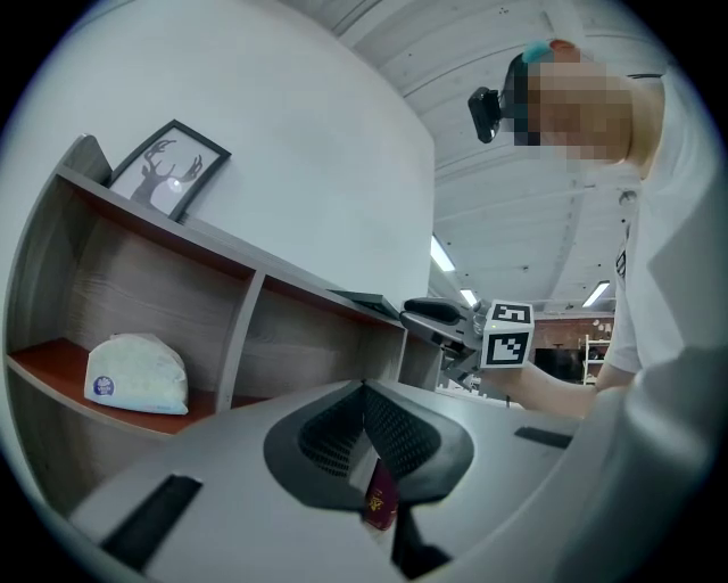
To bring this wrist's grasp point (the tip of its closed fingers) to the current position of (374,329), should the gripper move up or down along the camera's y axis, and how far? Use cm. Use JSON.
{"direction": "down", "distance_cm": 4.1}

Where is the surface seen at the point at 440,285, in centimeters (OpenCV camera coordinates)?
(178.8, -18.4, 386.4)

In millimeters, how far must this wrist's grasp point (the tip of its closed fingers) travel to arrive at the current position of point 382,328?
311

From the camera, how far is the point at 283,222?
12.72 inches

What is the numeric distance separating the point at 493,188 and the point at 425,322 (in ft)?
6.889

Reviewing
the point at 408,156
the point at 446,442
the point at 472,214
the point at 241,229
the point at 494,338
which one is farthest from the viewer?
the point at 472,214

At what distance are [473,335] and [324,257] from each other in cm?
33.4

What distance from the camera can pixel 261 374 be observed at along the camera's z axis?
0.279 meters

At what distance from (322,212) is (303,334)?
11.40 inches

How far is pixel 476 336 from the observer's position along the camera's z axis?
210mm

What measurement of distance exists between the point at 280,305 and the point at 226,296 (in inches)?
3.93

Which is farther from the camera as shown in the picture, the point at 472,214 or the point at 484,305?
the point at 472,214

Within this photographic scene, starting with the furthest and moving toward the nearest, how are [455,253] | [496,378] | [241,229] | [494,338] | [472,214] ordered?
1. [455,253]
2. [472,214]
3. [241,229]
4. [496,378]
5. [494,338]

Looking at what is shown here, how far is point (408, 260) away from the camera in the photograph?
0.659 m

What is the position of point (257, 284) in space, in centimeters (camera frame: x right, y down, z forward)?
(-12.1, -1.0, 17.4)

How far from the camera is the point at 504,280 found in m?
3.052

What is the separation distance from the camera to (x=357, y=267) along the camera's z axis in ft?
1.515

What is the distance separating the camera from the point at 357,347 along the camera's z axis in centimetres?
45.5

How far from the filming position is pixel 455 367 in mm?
228

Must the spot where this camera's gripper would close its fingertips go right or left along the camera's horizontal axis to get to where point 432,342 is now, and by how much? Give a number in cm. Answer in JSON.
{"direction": "right", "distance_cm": 9.4}

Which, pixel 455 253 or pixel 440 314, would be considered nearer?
pixel 440 314

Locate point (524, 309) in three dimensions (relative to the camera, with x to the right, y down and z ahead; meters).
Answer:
(0.225, 0.023, 0.190)

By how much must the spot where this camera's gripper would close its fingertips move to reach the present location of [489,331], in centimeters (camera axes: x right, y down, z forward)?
(14.5, -0.6, 7.2)

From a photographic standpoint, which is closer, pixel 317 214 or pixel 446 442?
pixel 446 442

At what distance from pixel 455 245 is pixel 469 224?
51.3 cm

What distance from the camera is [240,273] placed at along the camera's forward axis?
21.1 centimetres

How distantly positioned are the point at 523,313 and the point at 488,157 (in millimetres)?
1862
